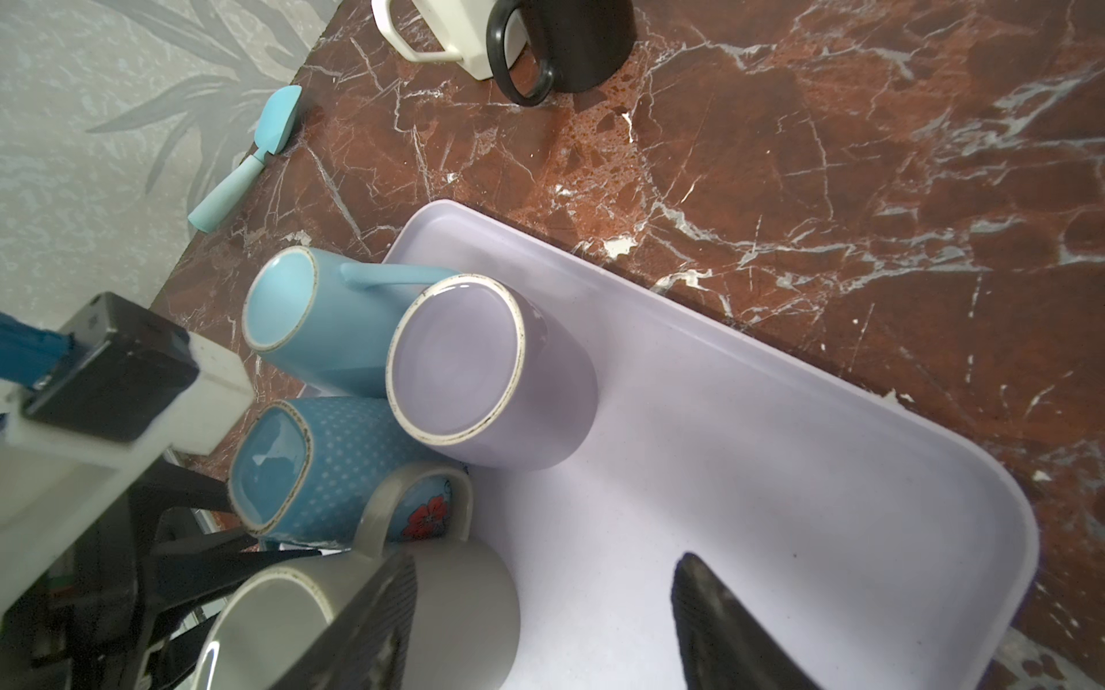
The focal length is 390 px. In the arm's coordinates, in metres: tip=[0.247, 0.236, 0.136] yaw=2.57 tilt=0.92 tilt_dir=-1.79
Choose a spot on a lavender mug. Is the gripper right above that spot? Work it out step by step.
Lavender mug: pixel (492, 382)
Where the gripper would land: (634, 537)
Offset right in the image ≈ -0.034 m
Offset up in the image ≈ 0.059 m
Image right, in the arm's axes = (cos(yaw), sin(yaw)) = (cos(2.57), sin(2.57)) = (-0.841, 0.541)
Image up, in the arm's axes = (-sin(yaw), cos(yaw)) = (-0.541, -0.841)
Move = offset right × image right + offset up × image up = -0.034 × (-0.841, 0.541) + 0.059 × (-0.541, -0.841) = (-0.003, -0.068) m
New position = tip + move = (0.247, 0.236) + (-0.003, -0.068) = (0.244, 0.168) m
Length of the move = √((-0.003)² + (-0.068)²) = 0.068 m
Lined up (within 0.02 m)? 0.068 ≥ 0.02, so no
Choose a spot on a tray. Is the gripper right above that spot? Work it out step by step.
Tray: pixel (857, 521)
Where the gripper would land: (634, 537)
Offset right in the image ≈ 0.098 m
Offset up in the image ≈ 0.007 m
Image right, in the arm's axes = (cos(yaw), sin(yaw)) = (cos(2.57), sin(2.57)) = (-0.841, 0.541)
Image up, in the arm's axes = (-sin(yaw), cos(yaw)) = (-0.541, -0.841)
Move = offset right × image right + offset up × image up = 0.098 × (-0.841, 0.541) + 0.007 × (-0.541, -0.841) = (-0.086, 0.047) m
New position = tip + move = (0.247, 0.236) + (-0.086, 0.047) = (0.161, 0.283) m
Length of the move = √((-0.086)² + 0.047²) = 0.098 m
Lined up (within 0.02 m)? 0.098 ≥ 0.02, so no
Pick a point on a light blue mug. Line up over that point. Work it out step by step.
Light blue mug: pixel (324, 310)
Where the gripper would land: (634, 537)
Offset right in the image ≈ -0.125 m
Offset up in the image ≈ 0.102 m
Image right, in the arm's axes = (cos(yaw), sin(yaw)) = (cos(2.57), sin(2.57)) = (-0.841, 0.541)
Image up, in the arm's axes = (-sin(yaw), cos(yaw)) = (-0.541, -0.841)
Move = offset right × image right + offset up × image up = -0.125 × (-0.841, 0.541) + 0.102 × (-0.541, -0.841) = (0.050, -0.153) m
New position = tip + move = (0.247, 0.236) + (0.050, -0.153) = (0.297, 0.083) m
Length of the move = √(0.050² + (-0.153)²) = 0.161 m
Lined up already (within 0.02 m)? 0.161 ≥ 0.02, so no
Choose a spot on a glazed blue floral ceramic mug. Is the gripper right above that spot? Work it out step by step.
Glazed blue floral ceramic mug: pixel (320, 449)
Where the gripper would land: (634, 537)
Offset right in the image ≈ -0.112 m
Offset up in the image ≈ 0.037 m
Image right, in the arm's axes = (cos(yaw), sin(yaw)) = (cos(2.57), sin(2.57)) = (-0.841, 0.541)
Image up, in the arm's axes = (-sin(yaw), cos(yaw)) = (-0.541, -0.841)
Move = offset right × image right + offset up × image up = -0.112 × (-0.841, 0.541) + 0.037 × (-0.541, -0.841) = (0.074, -0.092) m
New position = tip + move = (0.247, 0.236) + (0.074, -0.092) = (0.321, 0.144) m
Length of the move = √(0.074² + (-0.092)²) = 0.118 m
Lined up (within 0.02 m)? 0.118 ≥ 0.02, so no
